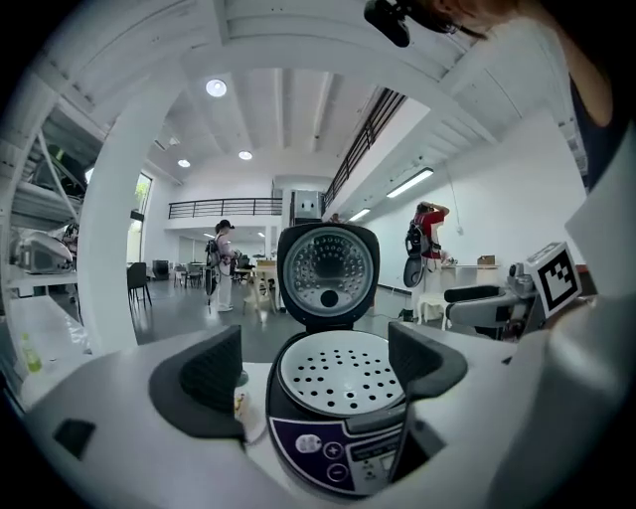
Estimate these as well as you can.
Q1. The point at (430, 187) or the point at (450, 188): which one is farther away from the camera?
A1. The point at (430, 187)

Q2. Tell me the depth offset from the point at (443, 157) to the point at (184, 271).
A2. About 1.69 metres

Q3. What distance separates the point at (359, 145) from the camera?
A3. About 3.03 metres

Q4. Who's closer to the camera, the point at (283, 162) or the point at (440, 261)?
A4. The point at (440, 261)

